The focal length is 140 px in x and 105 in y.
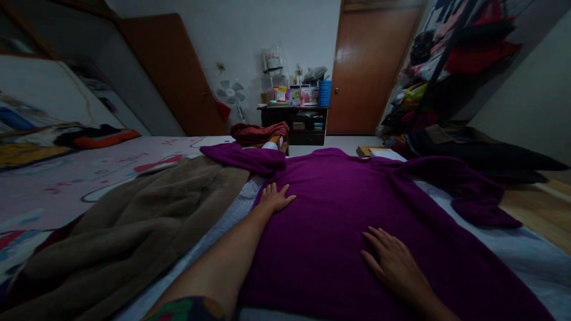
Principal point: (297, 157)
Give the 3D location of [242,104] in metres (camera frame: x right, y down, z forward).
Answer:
(-0.800, -1.042, 2.034)

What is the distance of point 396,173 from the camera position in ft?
1.703

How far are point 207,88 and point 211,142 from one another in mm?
1603

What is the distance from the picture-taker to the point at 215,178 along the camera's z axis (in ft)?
1.306

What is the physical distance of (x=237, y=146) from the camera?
21.96 inches

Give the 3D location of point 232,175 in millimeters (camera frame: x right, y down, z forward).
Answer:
(-197, 70, 421)

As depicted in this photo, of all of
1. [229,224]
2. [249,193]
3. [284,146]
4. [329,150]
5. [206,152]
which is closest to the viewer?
[229,224]

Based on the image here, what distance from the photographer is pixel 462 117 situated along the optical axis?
4.928ft

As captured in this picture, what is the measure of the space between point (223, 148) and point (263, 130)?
15.55 inches

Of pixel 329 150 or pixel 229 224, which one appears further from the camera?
pixel 329 150

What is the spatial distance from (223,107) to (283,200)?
2425 millimetres

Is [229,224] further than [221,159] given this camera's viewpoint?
No

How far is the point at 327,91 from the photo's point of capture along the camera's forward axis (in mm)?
1564

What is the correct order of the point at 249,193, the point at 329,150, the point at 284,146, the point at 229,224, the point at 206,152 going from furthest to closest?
the point at 284,146 > the point at 329,150 > the point at 206,152 > the point at 249,193 > the point at 229,224

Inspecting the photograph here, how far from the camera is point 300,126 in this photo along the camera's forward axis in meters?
1.919

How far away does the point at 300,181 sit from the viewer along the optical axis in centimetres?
55.9

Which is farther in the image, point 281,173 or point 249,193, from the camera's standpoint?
point 281,173

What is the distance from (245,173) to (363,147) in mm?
1203

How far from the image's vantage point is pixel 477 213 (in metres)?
0.359

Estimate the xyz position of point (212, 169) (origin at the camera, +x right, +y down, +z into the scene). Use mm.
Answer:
(-261, 47, 428)

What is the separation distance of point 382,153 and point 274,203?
65.8 centimetres

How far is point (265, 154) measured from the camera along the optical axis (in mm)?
516

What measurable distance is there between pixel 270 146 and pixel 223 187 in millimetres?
397
